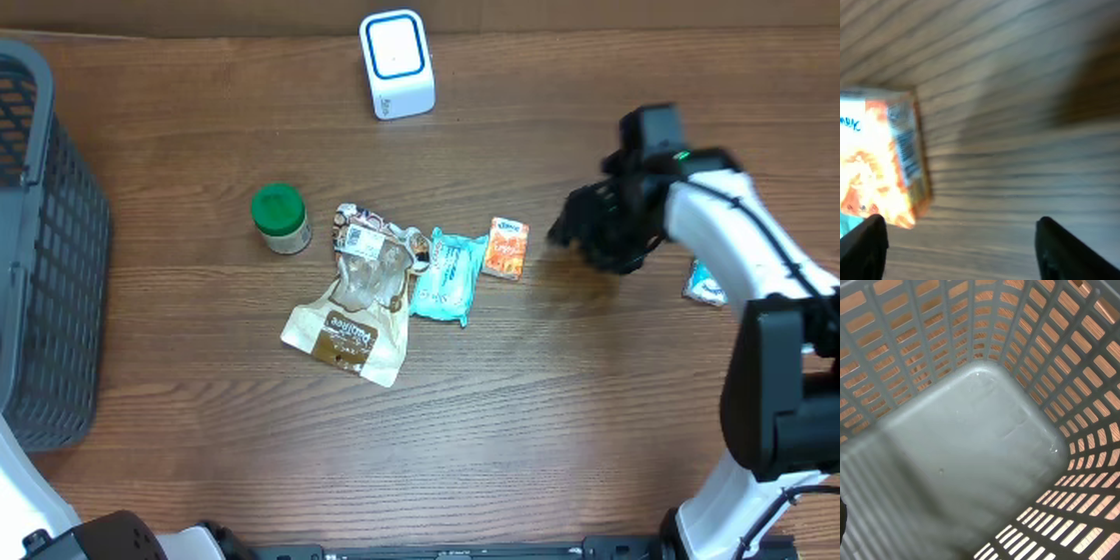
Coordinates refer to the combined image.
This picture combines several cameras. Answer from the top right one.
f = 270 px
The gap between the jaw tips and the small orange cardboard carton near column 871, row 162 is about 6.6 centimetres.
